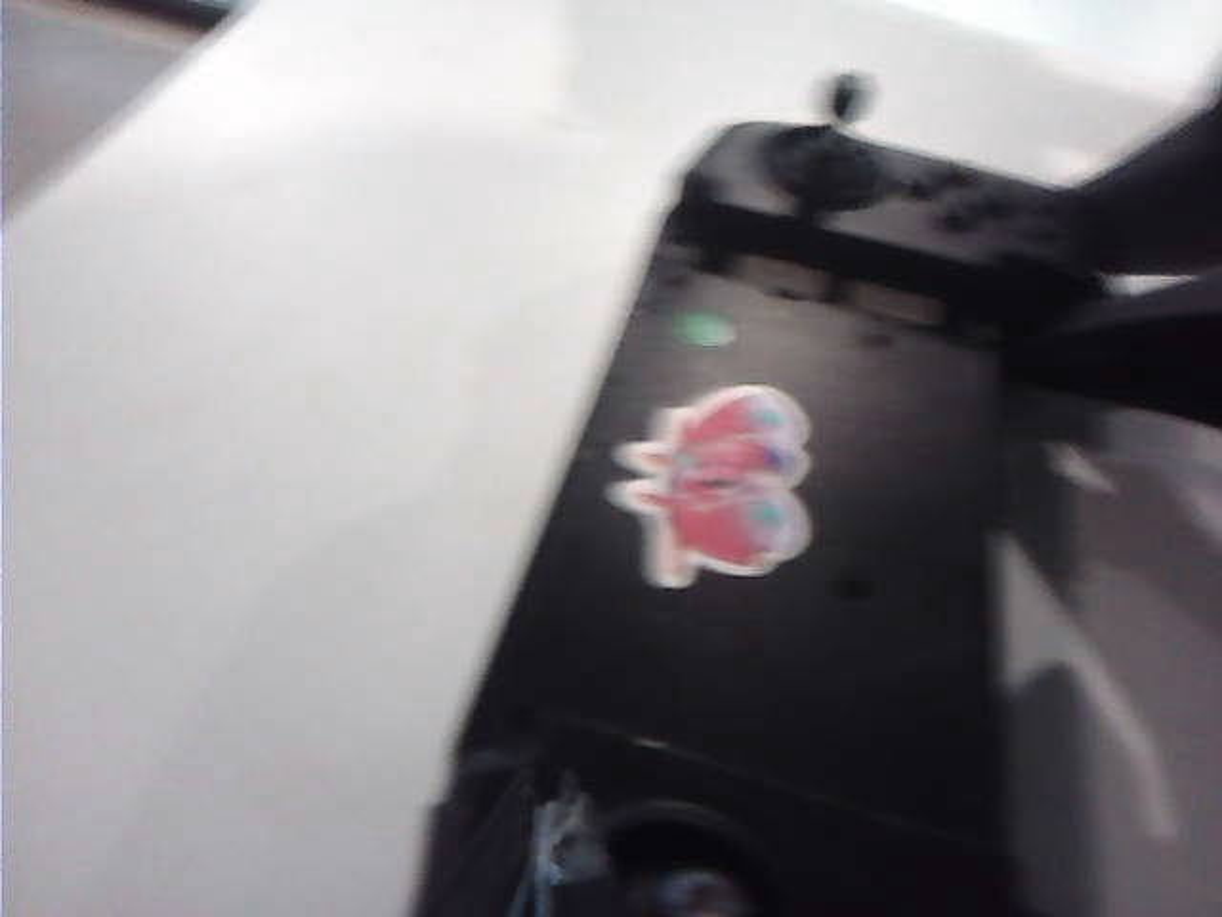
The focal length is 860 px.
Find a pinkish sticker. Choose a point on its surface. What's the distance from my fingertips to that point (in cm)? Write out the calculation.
Where the fingertips would meet: pixel (542, 808), depth ≈ 9.5 cm
Pinkish sticker: pixel (722, 463), depth ≈ 16.0 cm
Ahead = object depth - fingertip depth = 16.0 - 9.5 = 6.5 cm
Right of the fingertips ≈ 2.7 cm
Down from the fingertips ≈ -3.7 cm
Distance = √(ahead² + right² + down²) = √(6.5² + 2.7² + (-3.7)²) = 8.0 cm
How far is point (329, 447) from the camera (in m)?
0.185
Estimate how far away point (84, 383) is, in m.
0.185
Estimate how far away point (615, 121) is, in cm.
27.8
